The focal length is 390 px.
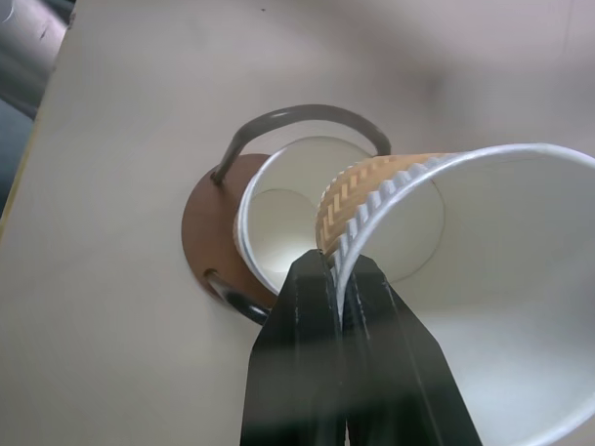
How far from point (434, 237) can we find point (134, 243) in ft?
0.61

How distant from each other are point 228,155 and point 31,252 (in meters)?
0.13

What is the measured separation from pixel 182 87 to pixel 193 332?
0.17m

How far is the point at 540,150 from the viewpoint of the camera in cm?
6.3

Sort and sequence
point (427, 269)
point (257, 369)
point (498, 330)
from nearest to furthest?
point (257, 369), point (498, 330), point (427, 269)

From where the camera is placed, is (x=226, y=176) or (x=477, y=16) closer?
(x=226, y=176)

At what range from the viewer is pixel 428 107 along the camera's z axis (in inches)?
12.97

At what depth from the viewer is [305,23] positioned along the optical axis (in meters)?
0.30

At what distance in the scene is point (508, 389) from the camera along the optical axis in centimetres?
9.2

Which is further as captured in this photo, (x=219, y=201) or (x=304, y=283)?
(x=219, y=201)

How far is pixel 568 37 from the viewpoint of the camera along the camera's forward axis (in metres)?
0.40

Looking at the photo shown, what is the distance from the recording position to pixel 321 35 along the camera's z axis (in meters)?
0.30

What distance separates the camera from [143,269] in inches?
9.61

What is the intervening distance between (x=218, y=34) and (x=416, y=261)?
0.22 meters

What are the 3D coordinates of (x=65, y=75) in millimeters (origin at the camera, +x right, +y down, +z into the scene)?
(-147, -94, 240)

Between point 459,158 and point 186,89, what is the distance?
0.24 meters

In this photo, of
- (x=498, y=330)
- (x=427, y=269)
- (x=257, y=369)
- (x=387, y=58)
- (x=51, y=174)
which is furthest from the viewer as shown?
(x=387, y=58)

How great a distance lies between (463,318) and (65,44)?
0.28 metres

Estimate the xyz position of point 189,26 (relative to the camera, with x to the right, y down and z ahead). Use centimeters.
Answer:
(-7.6, -13.8, 26.8)

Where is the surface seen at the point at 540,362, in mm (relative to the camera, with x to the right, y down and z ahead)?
(58, 33, 92)

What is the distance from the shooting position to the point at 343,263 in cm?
7.6

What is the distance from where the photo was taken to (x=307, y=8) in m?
0.30
